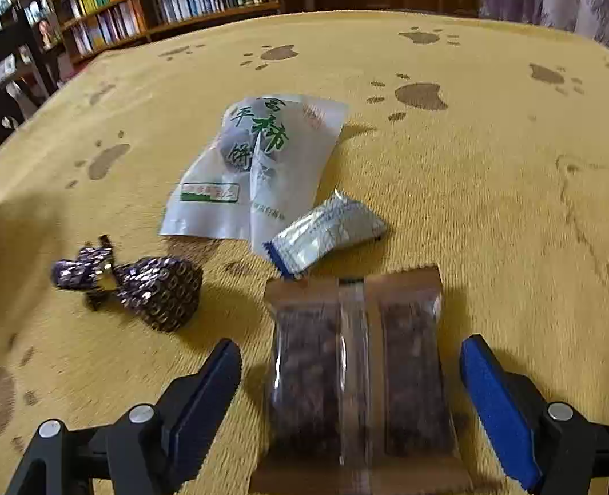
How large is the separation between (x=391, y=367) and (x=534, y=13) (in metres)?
1.249

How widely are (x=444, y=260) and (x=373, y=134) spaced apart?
9.8 cm

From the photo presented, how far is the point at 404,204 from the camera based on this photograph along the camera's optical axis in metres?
0.162

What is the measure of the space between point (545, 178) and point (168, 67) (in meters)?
0.388

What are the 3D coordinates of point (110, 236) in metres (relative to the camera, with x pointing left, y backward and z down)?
(0.116, -0.188, -0.006)

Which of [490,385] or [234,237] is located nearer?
[490,385]

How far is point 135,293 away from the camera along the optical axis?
126 millimetres

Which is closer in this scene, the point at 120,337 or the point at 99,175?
the point at 120,337

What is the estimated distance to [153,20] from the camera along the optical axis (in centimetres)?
149.6

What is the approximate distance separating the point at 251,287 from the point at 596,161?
0.710 ft

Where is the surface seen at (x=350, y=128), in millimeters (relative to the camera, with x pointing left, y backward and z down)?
(-27, -209, -74)

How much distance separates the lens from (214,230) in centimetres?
16.9

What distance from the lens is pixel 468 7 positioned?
117.5cm

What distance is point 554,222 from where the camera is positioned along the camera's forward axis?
0.458ft

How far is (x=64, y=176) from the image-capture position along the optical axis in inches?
9.80

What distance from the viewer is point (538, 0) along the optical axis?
724 millimetres

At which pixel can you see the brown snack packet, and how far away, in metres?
(361, 386), 0.102 metres

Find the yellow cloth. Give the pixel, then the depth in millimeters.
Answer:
[554, 146], 173 millimeters
